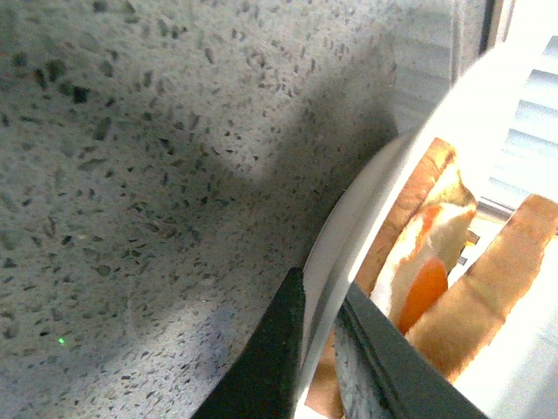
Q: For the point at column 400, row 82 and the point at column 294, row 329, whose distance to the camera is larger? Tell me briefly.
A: My answer is the point at column 400, row 82.
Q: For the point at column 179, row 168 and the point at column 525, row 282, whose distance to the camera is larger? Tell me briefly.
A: My answer is the point at column 525, row 282.
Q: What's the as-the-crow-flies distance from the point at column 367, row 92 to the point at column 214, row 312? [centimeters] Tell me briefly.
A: It comes to 8.5 centimeters.
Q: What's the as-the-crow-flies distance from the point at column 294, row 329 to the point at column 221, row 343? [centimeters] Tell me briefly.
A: About 5.6 centimeters, straight-line.
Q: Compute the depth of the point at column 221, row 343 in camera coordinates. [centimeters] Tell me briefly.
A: Roughly 12.0 centimeters.
